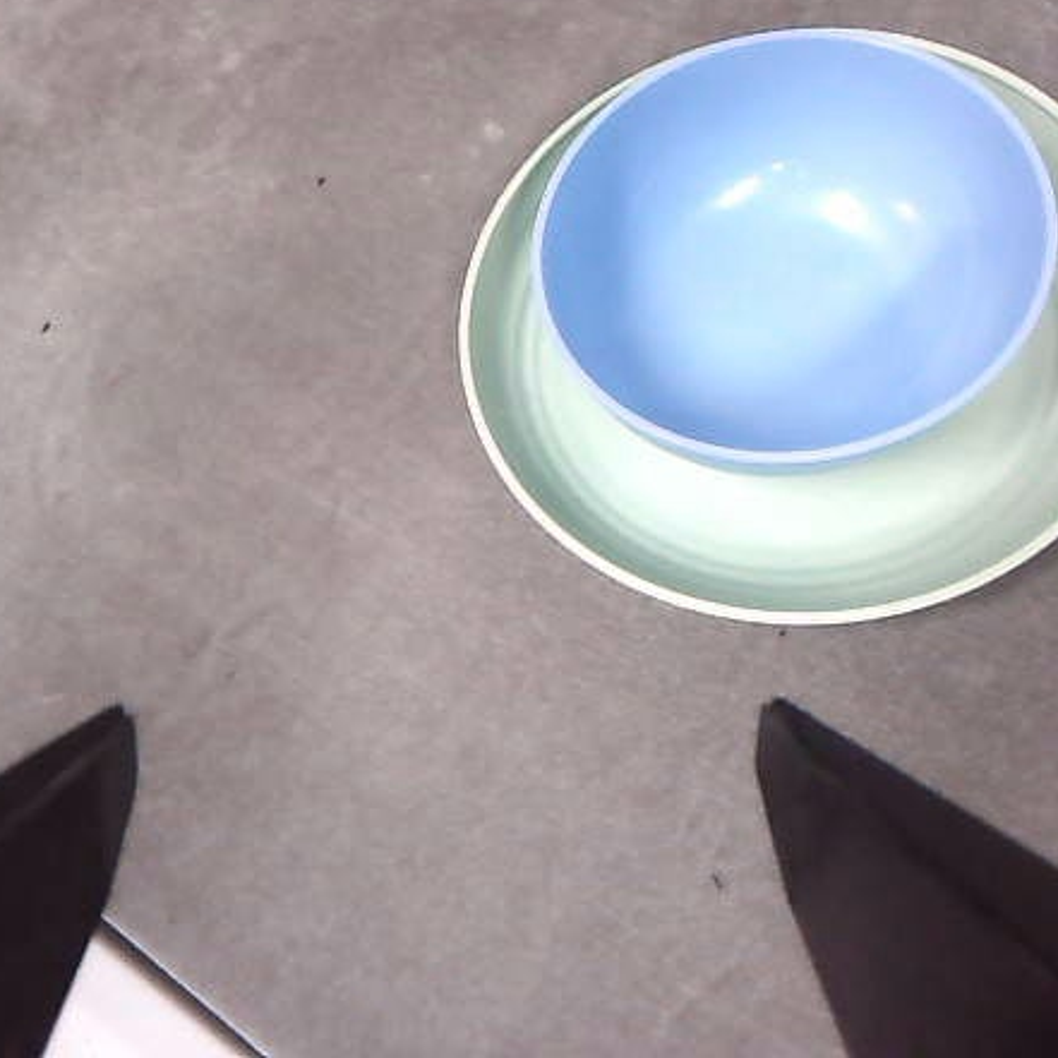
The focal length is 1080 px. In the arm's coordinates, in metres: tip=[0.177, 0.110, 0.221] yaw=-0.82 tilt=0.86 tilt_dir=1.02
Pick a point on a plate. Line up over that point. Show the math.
Plate: pixel (903, 529)
Spot straight below the gripper: (658, 895)
Gap right in the picture ≈ 0.079 m
Gap up in the picture ≈ 0.098 m
Picture right, in the arm's axes = (cos(yaw), sin(yaw)) = (cos(-0.82), sin(-0.82)) = (0.682, -0.731)
Picture up, in the arm's axes = (-sin(yaw), cos(yaw)) = (0.731, 0.682)
Move = gap right × picture right + gap up × picture up = 0.079 × (0.682, -0.731) + 0.098 × (0.731, 0.682) = (0.126, 0.009) m
Target = tip + move = (0.177, 0.110) + (0.126, 0.009) = (0.303, 0.119) m
Length of the move = √(0.126² + 0.009²) = 0.126 m
Already lined up (within 0.02 m)? 0.126 ≥ 0.02, so no
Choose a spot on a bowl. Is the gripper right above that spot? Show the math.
Bowl: pixel (797, 236)
Spot straight below the gripper: (658, 895)
Gap right in the picture ≈ 0.063 m
Gap up in the picture ≈ 0.202 m
Picture right, in the arm's axes = (cos(yaw), sin(yaw)) = (cos(-0.82), sin(-0.82)) = (0.682, -0.731)
Picture up, in the arm's axes = (-sin(yaw), cos(yaw)) = (0.731, 0.682)
Move = gap right × picture right + gap up × picture up = 0.063 × (0.682, -0.731) + 0.202 × (0.731, 0.682) = (0.191, 0.092) m
Target = tip + move = (0.177, 0.110) + (0.191, 0.092) = (0.368, 0.202) m
Length of the move = √(0.191² + 0.092²) = 0.212 m
Lined up (within 0.02 m)? 0.212 ≥ 0.02, so no
